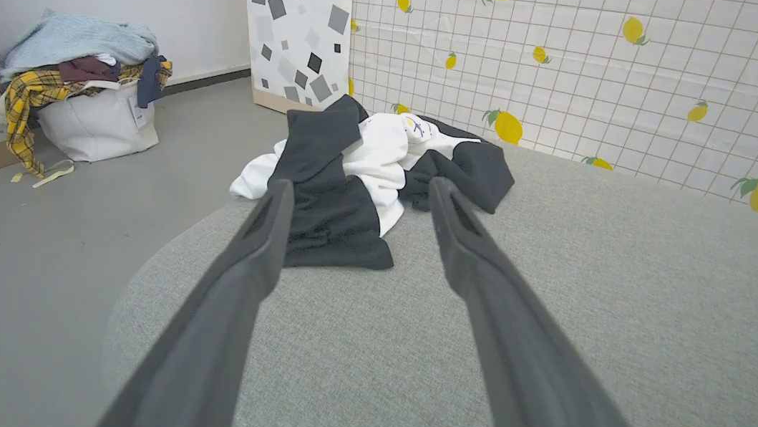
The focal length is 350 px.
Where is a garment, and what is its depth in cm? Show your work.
Position in the image: (68, 37)
Opposite edges: (9, 48), (149, 29)
Size in pixels = sqrt((149 - 9)**2 + (48 - 29)**2) = 141 px
Actual size ~ 42.2 cm
Distance from the camera = focal length * actual size / size in pixels = 350 * 42.2 / 141 = 104.8 cm
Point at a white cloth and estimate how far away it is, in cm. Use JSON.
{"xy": [399, 136], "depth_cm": 35.7}
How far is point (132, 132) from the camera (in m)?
1.161
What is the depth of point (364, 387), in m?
0.219
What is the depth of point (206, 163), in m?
1.179
